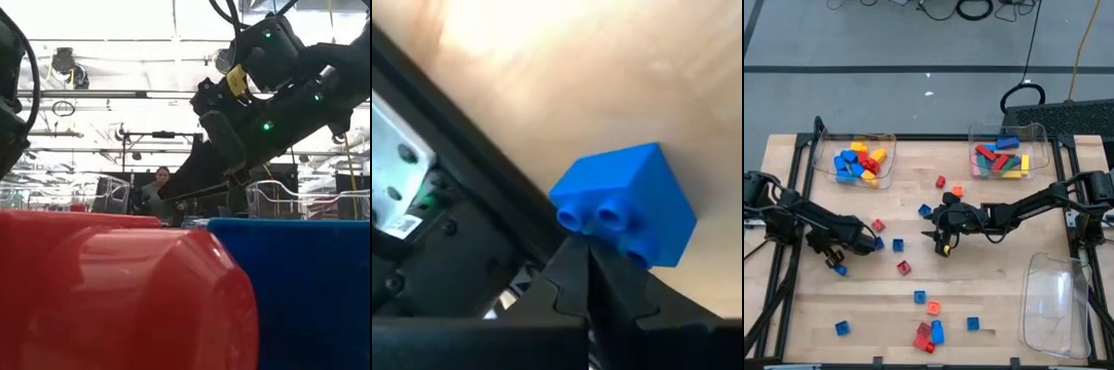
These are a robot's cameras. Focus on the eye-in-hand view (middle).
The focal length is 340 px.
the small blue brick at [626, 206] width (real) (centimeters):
3.9
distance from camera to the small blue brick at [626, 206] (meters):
0.082
